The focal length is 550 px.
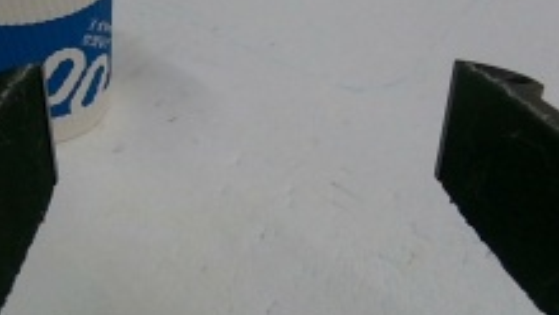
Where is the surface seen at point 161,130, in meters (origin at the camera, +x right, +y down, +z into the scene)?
(-0.057, -0.013, 0.262)

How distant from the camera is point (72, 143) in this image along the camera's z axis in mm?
249

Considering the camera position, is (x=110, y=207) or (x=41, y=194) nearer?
(x=41, y=194)

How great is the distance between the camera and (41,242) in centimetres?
20.9

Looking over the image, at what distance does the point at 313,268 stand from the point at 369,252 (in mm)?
24

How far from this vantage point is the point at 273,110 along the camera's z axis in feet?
0.920

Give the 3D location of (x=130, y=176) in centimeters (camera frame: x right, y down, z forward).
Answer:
(-6.6, 0.8, 23.8)

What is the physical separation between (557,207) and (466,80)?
0.032m

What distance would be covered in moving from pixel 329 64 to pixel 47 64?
15.7 cm

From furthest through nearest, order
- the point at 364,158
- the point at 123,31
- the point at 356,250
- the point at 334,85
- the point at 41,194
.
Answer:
the point at 123,31, the point at 334,85, the point at 364,158, the point at 356,250, the point at 41,194

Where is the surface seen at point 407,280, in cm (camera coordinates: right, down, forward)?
(4.6, 4.5, 21.6)

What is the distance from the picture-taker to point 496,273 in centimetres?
22.3

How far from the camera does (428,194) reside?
0.816 ft

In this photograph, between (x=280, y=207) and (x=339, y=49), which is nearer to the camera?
(x=280, y=207)

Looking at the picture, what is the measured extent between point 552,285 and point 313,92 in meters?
0.214

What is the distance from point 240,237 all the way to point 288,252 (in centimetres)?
2.0

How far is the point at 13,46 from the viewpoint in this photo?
0.202 metres

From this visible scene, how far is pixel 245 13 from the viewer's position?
345 millimetres

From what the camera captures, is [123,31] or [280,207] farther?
[123,31]

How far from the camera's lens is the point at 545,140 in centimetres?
8.8

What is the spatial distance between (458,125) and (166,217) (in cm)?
14.2

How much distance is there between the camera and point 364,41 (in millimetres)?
332

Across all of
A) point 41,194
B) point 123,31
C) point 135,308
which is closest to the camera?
point 41,194
